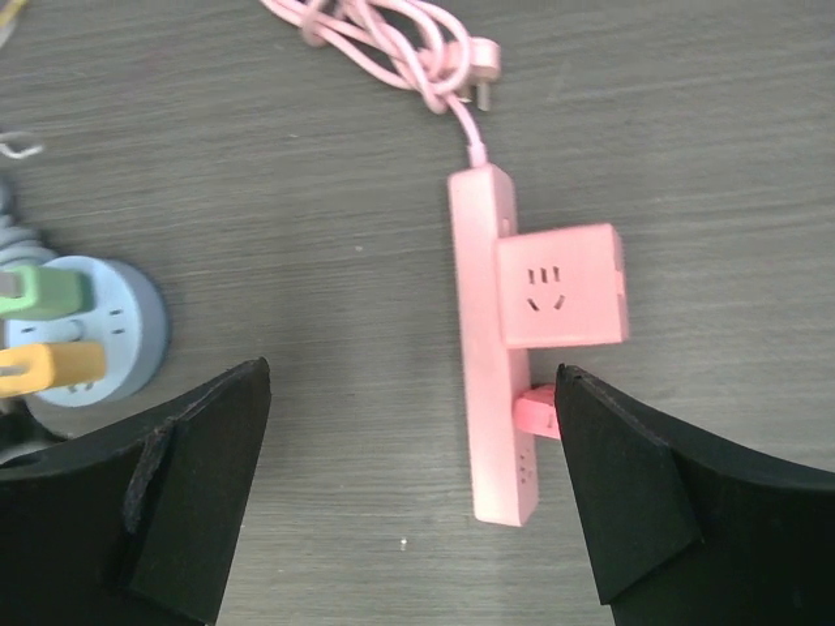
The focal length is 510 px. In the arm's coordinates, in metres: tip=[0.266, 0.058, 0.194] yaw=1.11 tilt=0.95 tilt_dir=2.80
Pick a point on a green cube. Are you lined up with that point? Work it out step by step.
Green cube: at (45, 294)
Where the gripper would land if lowered straight down: (460, 359)
Error right in the image ≈ -0.236 m
Error up in the image ≈ 0.036 m
Image right, in the arm's axes = (cos(yaw), sin(yaw)) = (cos(1.11), sin(1.11)) = (0.445, 0.896)
Image up, in the arm's axes = (-sin(yaw), cos(yaw)) = (-0.896, 0.445)
Move = error right · image right + error up · image up = -0.236 · (0.445, 0.896) + 0.036 · (-0.896, 0.445) = (-0.137, -0.195) m
Goal = tip + move = (0.266, 0.058) + (-0.137, -0.195) = (0.129, -0.137) m
Distance to move = √((-0.137)² + (-0.195)²) = 0.238 m
Lined up (within 0.02 m)? 0.238 ≥ 0.02, so no
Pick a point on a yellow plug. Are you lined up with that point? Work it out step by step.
Yellow plug: at (33, 368)
Where the gripper would land if lowered straight down: (460, 359)
Error right in the image ≈ -0.235 m
Error up in the image ≈ -0.007 m
Image right, in the arm's axes = (cos(yaw), sin(yaw)) = (cos(1.11), sin(1.11)) = (0.445, 0.896)
Image up, in the arm's axes = (-sin(yaw), cos(yaw)) = (-0.896, 0.445)
Move = error right · image right + error up · image up = -0.235 · (0.445, 0.896) + (-0.007) · (-0.896, 0.445) = (-0.098, -0.214) m
Goal = tip + move = (0.266, 0.058) + (-0.098, -0.214) = (0.168, -0.156) m
Distance to move = √((-0.098)² + (-0.214)²) = 0.235 m
Lined up (within 0.02 m)? 0.235 ≥ 0.02, so no
